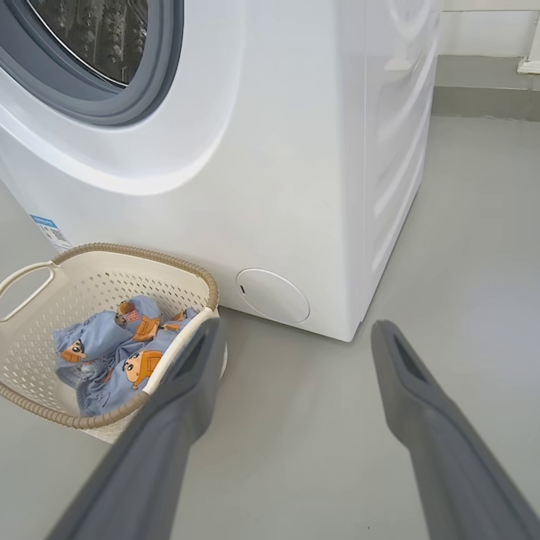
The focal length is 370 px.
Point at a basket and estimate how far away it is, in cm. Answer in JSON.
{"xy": [103, 272], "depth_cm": 57.6}
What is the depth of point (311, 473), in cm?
42.7
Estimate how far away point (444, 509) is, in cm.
6.5
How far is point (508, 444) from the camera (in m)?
0.41
